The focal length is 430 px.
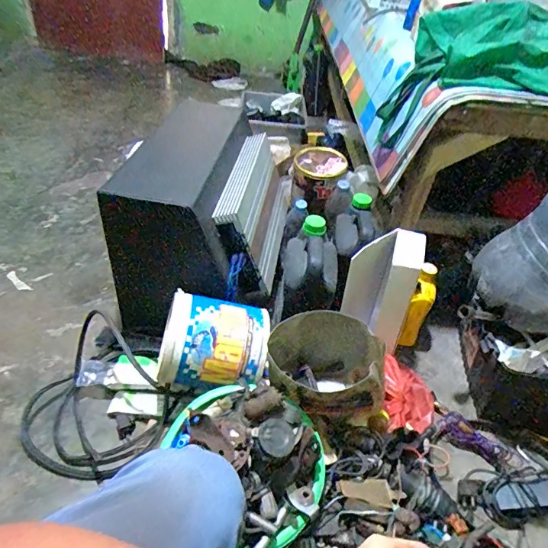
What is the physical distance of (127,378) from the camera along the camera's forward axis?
0.90m

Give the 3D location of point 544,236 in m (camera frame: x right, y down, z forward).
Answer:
(0.531, -0.074, 0.842)

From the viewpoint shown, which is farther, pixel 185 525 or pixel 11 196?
pixel 11 196

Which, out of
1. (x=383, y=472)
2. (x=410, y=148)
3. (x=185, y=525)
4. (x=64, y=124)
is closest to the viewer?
(x=185, y=525)

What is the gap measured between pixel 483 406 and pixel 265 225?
65.7 centimetres

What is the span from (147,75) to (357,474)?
7.206 ft

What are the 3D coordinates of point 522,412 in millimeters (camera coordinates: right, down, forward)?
(534, 298, 922)

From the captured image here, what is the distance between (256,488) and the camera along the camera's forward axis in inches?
25.94

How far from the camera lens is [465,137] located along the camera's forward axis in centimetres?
86.1

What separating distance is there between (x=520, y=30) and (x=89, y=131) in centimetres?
153.6

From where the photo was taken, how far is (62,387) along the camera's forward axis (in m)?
0.88

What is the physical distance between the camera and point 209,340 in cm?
77.5

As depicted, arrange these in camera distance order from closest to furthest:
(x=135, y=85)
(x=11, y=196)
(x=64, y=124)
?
(x=11, y=196) → (x=64, y=124) → (x=135, y=85)

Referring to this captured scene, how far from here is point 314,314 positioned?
81.4cm

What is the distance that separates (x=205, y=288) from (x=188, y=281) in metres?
0.04

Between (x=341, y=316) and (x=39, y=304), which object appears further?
(x=39, y=304)

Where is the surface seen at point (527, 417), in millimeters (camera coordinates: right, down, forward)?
(543, 308, 917)

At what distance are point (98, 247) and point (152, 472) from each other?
958mm

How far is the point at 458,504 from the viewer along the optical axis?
0.82 m

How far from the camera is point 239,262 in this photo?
926 millimetres

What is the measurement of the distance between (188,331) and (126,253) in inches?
9.43

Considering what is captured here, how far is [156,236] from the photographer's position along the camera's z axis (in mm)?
877

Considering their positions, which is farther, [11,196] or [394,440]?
[11,196]
